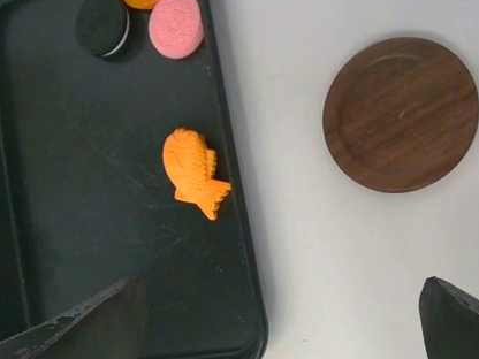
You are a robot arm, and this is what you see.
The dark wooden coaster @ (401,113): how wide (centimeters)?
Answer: The dark wooden coaster @ (401,113): about 8.9 centimeters.
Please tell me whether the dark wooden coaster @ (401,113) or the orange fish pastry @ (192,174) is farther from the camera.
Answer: The farther one is the orange fish pastry.
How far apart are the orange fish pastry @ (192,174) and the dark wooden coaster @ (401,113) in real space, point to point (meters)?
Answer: Estimated: 0.138 meters.
